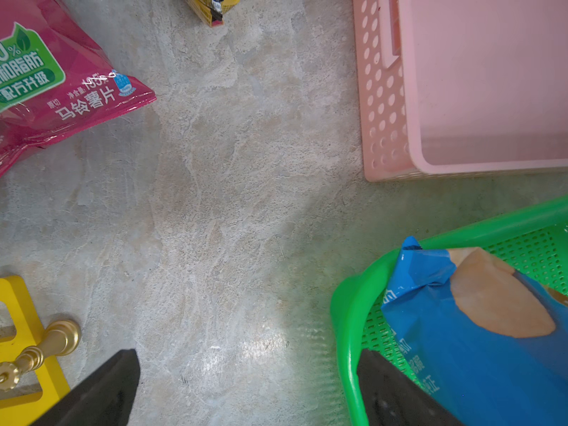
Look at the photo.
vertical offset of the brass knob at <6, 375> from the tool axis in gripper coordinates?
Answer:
7.2 centimeters down.
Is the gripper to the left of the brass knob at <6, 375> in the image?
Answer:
No.
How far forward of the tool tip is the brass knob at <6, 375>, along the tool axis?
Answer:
3.7 centimeters.
